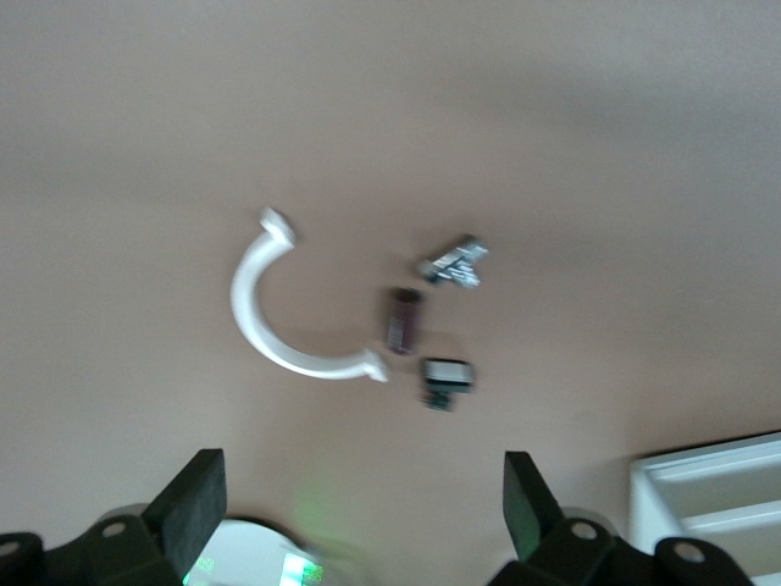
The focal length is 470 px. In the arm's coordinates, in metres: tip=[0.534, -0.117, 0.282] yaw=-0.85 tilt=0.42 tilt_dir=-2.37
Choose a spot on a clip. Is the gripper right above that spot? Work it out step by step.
Clip: at (250, 313)
Where the gripper would land: (374, 211)
Offset right in the image: about -0.121 m
Offset up in the image: about -0.096 m
Image right, in the arm's axes = (cos(yaw), sin(yaw)) = (cos(-0.85), sin(-0.85)) = (0.660, -0.751)
Image up, in the arm's axes = (-sin(yaw), cos(yaw)) = (0.751, 0.660)
Move = offset right * image right + offset up * image up = -0.121 * (0.660, -0.751) + (-0.096) * (0.751, 0.660) = (-0.152, 0.028) m
Target = tip + move = (0.534, -0.117) + (-0.152, 0.028) = (0.382, -0.089) m
Length of the move = sqrt((-0.152)^2 + 0.028^2) = 0.155 m
Lined up (within 0.02 m)? 0.155 >= 0.02, so no
